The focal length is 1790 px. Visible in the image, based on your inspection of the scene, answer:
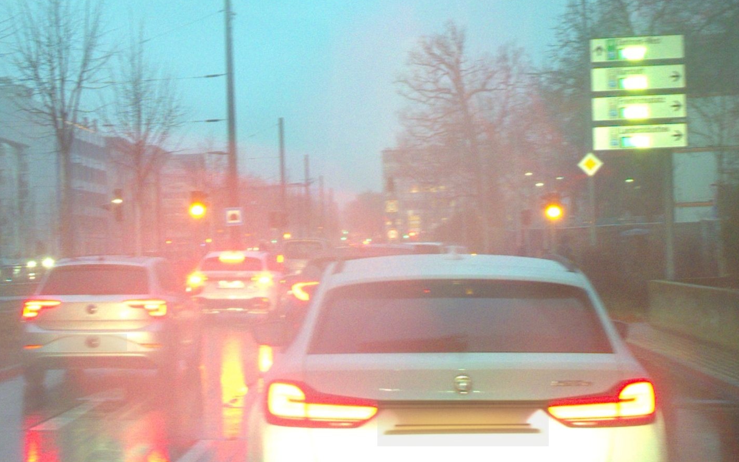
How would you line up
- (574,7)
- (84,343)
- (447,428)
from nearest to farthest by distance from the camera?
(447,428)
(84,343)
(574,7)

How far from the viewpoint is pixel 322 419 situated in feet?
23.5

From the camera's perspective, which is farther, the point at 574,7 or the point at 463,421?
the point at 574,7

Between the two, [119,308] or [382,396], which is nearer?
[382,396]

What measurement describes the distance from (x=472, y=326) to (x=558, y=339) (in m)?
0.35

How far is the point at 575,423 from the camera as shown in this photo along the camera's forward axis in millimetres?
7118

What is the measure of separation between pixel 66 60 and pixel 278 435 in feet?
87.8

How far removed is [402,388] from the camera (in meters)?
7.15

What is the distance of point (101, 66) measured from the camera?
33122 mm

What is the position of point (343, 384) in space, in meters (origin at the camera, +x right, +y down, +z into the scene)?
(-0.10, 0.61, 7.18)

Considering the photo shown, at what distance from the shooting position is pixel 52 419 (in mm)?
19159

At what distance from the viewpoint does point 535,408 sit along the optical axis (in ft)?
23.4

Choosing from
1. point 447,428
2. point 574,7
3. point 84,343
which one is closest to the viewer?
point 447,428

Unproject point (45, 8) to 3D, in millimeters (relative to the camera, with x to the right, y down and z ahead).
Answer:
(-5947, -4059, 32757)

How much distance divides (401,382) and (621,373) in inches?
34.6

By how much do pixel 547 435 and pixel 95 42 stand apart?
27.2m

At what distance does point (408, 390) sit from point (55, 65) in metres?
27.3

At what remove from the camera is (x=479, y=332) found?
7.18 meters

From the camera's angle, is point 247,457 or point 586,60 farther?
point 586,60

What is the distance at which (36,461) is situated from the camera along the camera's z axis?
19.0 meters

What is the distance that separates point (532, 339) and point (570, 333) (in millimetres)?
155

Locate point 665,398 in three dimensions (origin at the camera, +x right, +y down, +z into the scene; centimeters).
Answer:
(118, 66, 716)

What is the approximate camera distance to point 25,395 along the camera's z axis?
18.8 m
